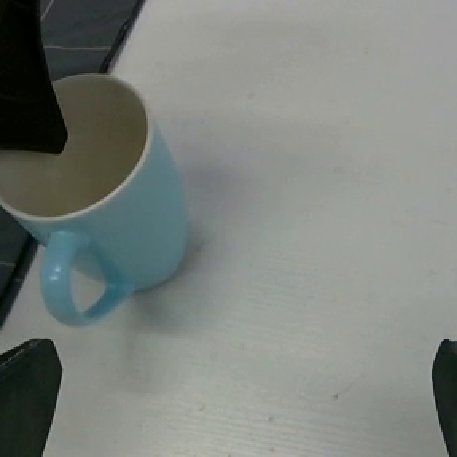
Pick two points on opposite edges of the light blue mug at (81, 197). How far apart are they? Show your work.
True size ≈ 7.5 cm
Opposite edges: (24, 226), (171, 154)
Size in pixels = √((171 − 24)² + (226 − 154)²) = 164 px
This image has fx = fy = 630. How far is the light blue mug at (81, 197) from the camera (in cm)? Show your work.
Depth = focal length × true size / size in pixels = 630 × 7.5 / 164 = 28.8 cm
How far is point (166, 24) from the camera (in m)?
0.461
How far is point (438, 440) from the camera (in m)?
0.308
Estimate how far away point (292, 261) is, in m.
0.362
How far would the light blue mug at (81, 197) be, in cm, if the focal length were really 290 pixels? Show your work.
Depth = focal length × true size / size in pixels = 290 × 7.5 / 164 = 13.3 cm
